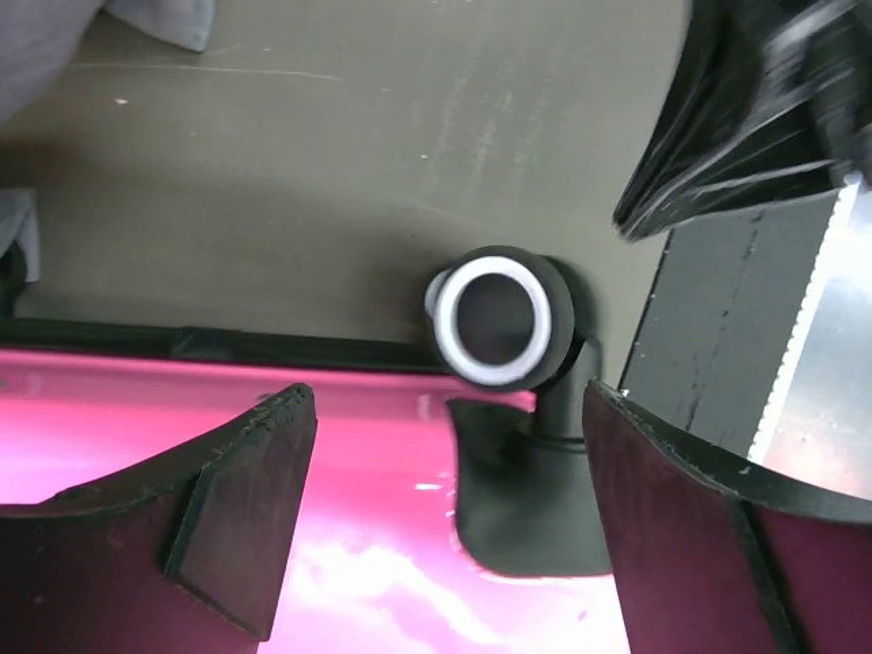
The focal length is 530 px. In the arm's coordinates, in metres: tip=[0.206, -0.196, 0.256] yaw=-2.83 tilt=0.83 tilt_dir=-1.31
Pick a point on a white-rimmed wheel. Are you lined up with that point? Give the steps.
White-rimmed wheel: pixel (500, 314)
Where the gripper would land, going straight down: (433, 341)
Gap right in the image ≈ 0.022 m
Gap up in the image ≈ 0.022 m
Image right, in the arm's axes = (cos(yaw), sin(yaw)) = (cos(-2.83), sin(-2.83)) = (-0.952, -0.307)
Image up, in the arm's axes = (-sin(yaw), cos(yaw)) = (0.307, -0.952)
Move = gap right × image right + gap up × image up = 0.022 × (-0.952, -0.307) + 0.022 × (0.307, -0.952) = (-0.014, -0.028) m
Target = tip + move = (0.206, -0.196) + (-0.014, -0.028) = (0.192, -0.224) m
Length of the move = √((-0.014)² + (-0.028)²) = 0.031 m
Lined up (within 0.02 m)? 0.031 ≥ 0.02, so no
